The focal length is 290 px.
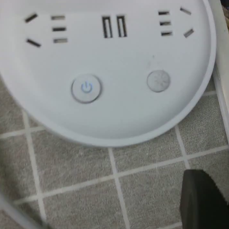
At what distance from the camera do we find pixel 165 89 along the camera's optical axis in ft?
0.572

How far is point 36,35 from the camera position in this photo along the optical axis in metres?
0.159

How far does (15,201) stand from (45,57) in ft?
0.282

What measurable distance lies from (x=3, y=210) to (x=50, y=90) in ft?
0.244

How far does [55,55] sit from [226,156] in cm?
13.6

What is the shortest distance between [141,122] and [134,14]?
65mm

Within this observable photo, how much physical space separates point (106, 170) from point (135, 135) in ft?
0.113

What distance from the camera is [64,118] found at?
0.519ft

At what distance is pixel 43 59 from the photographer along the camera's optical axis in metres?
0.158

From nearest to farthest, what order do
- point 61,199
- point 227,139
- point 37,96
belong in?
point 37,96
point 61,199
point 227,139

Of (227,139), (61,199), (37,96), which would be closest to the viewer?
(37,96)

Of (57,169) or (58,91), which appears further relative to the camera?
(57,169)

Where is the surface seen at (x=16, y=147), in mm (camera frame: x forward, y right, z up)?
(176, -59, -20)

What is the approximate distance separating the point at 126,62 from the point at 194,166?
3.42 inches

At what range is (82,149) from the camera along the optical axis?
0.606 feet

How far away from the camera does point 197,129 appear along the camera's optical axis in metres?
0.205

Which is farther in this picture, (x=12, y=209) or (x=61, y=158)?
(x=61, y=158)

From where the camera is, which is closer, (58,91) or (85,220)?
(58,91)

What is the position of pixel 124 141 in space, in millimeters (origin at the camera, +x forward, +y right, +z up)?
(166, 6, -16)

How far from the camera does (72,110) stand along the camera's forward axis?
0.521 feet

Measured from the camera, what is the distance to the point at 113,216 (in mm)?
183

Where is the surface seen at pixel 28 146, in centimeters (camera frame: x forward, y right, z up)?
(17.7, -5.3, -2.0)

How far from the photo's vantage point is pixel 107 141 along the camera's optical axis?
0.536 ft
